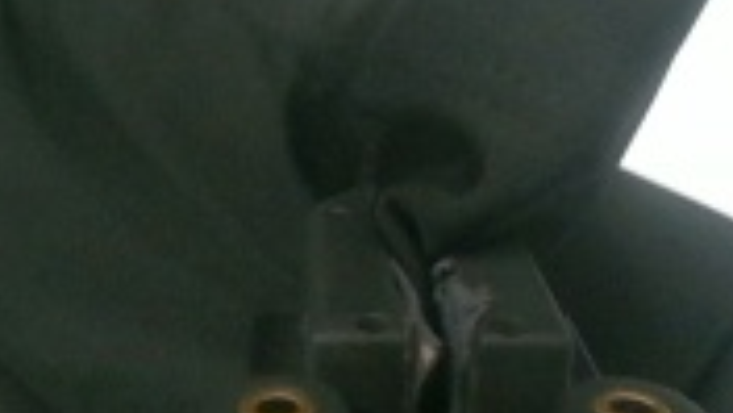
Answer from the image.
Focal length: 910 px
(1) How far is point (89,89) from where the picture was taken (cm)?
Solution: 15.5 cm
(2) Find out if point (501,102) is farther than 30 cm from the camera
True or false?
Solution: false
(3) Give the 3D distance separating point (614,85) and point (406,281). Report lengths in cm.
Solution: 3.3 cm
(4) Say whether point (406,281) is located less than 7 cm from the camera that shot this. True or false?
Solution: false
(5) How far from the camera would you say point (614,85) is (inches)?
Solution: 4.0 in
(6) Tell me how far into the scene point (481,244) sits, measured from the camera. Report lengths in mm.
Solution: 96 mm
